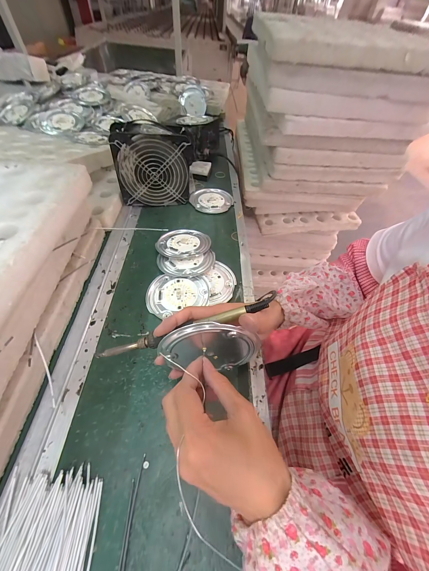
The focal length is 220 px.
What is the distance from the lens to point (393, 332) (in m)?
0.199

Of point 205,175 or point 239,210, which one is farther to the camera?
point 205,175

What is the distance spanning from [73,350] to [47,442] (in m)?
0.105

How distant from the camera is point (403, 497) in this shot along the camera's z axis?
16.6 centimetres

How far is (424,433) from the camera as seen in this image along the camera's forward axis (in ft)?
0.523

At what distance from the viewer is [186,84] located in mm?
959

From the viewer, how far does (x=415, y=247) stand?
231mm

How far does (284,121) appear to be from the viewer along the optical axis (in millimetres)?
501

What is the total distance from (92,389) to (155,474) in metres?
0.125

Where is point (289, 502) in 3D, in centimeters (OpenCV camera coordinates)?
(5.1, 14.9, 15.1)

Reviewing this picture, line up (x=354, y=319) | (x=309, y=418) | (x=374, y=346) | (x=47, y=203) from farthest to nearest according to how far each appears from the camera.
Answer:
1. (x=309, y=418)
2. (x=47, y=203)
3. (x=354, y=319)
4. (x=374, y=346)

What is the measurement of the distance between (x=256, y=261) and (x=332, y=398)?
0.766 meters

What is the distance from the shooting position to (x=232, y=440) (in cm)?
15.7

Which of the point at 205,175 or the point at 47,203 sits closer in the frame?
the point at 47,203

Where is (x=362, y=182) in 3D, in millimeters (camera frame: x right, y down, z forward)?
(426, -297, 629)

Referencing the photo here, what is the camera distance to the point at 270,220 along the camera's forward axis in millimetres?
762

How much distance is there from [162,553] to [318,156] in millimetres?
753

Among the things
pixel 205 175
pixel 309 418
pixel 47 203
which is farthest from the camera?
pixel 205 175

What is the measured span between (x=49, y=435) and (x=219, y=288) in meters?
0.288

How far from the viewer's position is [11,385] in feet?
0.797

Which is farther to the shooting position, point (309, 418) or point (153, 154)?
point (153, 154)

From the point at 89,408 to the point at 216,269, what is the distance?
0.913 feet

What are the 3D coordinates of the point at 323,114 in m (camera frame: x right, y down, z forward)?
(0.244, -0.382, 0.488)
